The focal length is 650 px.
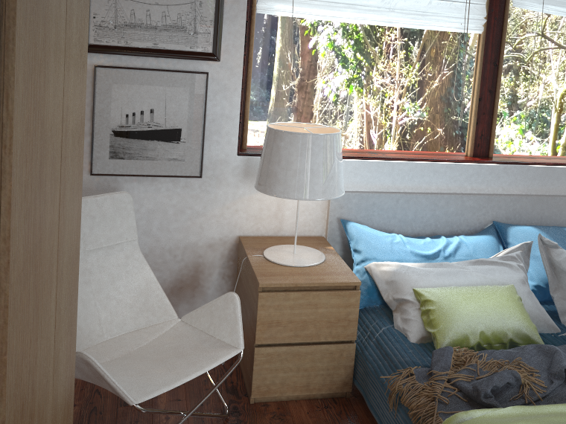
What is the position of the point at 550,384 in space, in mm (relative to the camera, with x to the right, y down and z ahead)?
(922, 588, 2309)

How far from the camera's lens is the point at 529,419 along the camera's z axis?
2.06 m

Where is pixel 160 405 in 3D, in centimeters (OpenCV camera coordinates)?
(-48, 75, 276)

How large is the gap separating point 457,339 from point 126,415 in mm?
1313

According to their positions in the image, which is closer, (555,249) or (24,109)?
(24,109)

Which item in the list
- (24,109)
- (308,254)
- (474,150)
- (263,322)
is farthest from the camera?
(474,150)

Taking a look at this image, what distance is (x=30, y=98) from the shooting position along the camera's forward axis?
82 cm

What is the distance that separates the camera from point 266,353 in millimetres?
2737

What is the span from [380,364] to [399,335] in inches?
6.5

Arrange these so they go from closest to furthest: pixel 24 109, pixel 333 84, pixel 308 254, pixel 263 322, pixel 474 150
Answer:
pixel 24 109 → pixel 263 322 → pixel 308 254 → pixel 333 84 → pixel 474 150

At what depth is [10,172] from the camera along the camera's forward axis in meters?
0.74

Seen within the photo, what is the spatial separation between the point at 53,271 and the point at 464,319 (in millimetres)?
1886

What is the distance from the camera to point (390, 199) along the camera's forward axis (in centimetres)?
332

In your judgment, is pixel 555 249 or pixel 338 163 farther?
pixel 555 249

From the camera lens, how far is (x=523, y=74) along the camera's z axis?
11.4ft

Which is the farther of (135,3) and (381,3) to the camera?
(381,3)

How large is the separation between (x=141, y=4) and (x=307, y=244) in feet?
4.45

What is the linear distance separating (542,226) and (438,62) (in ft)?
3.36

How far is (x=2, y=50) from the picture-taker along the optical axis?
0.69m

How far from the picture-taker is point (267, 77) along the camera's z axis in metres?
3.20

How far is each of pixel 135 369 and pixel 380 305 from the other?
117 cm

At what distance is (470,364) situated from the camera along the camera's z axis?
2424mm

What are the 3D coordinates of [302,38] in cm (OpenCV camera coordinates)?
(10, -87, 318)
